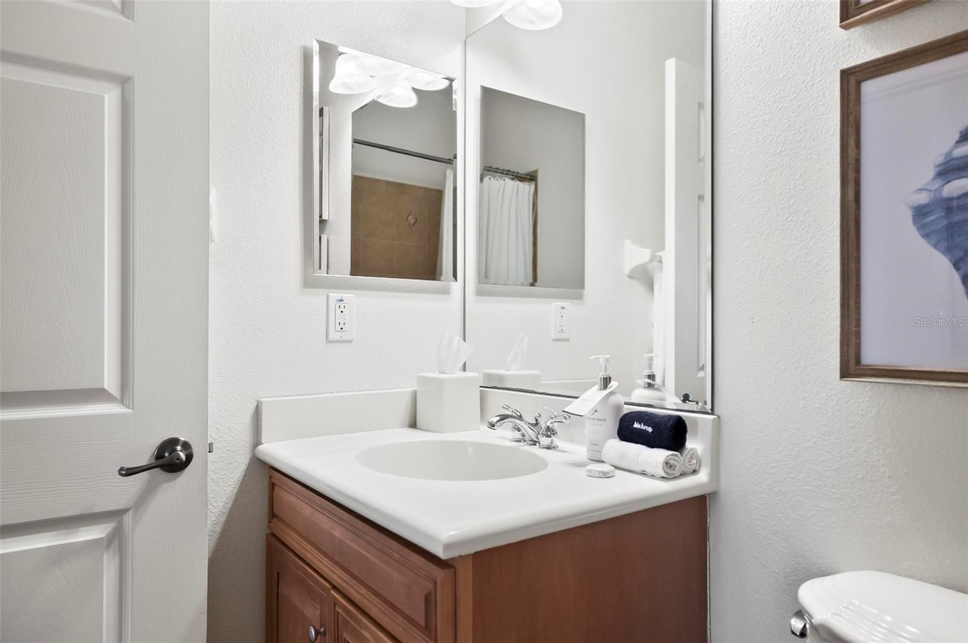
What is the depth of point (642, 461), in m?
1.021
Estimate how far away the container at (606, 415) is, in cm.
114.9
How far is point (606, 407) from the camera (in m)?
1.113
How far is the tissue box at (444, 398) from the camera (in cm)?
149.8
